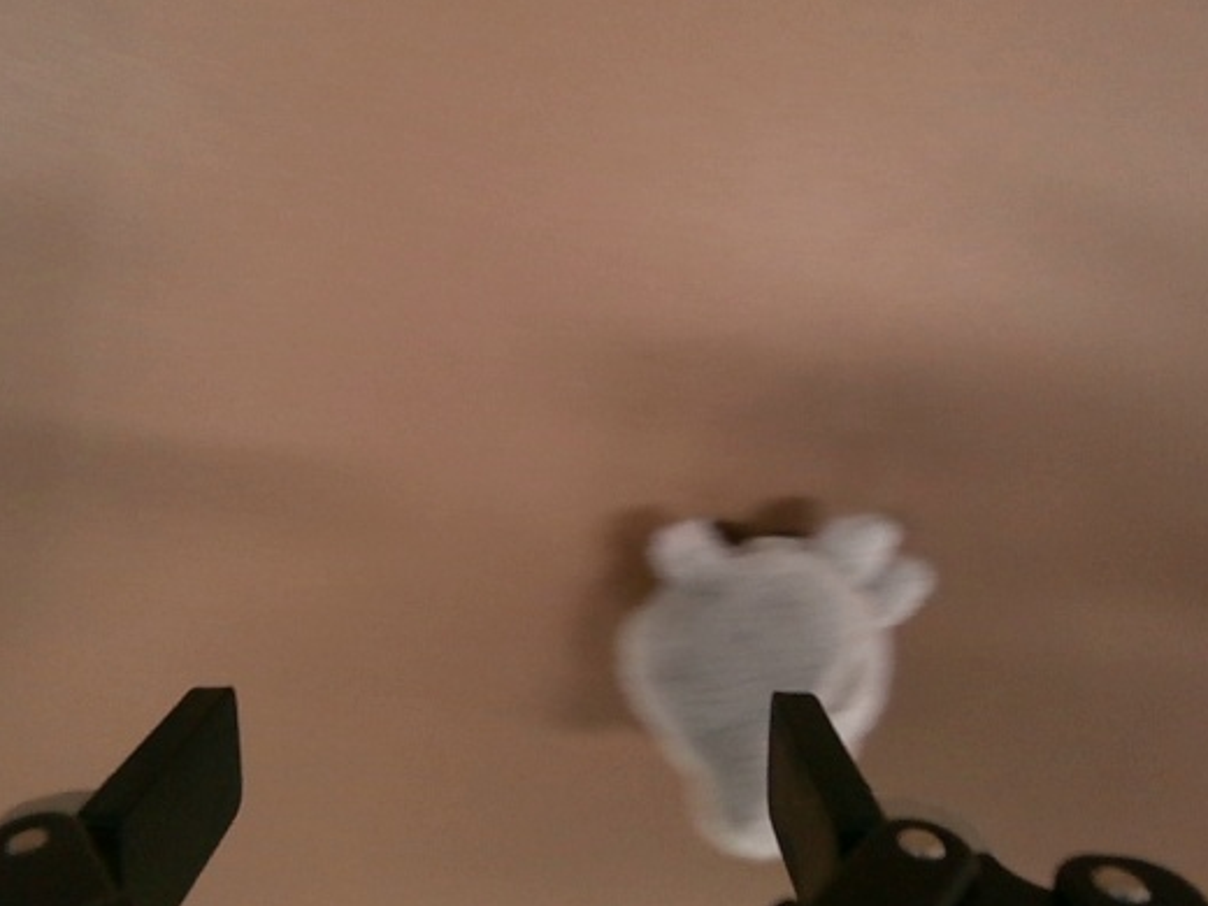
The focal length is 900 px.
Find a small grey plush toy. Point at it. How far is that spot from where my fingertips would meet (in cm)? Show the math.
Where the fingertips would meet: pixel (503, 743), depth: about 16.4 cm
Small grey plush toy: pixel (767, 614), depth: about 31.6 cm
Ahead = object depth - fingertip depth = 31.6 - 16.4 = 15.2 cm
Right of the fingertips: about 8.3 cm
Down from the fingertips: about 1.2 cm
Total distance = sqrt(ahead^2 + right^2 + down^2) = sqrt(15.2^2 + 8.3^2 + 1.2^2) = 17.4 cm
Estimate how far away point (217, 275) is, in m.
0.30
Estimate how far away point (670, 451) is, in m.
0.34
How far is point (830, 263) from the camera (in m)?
0.33
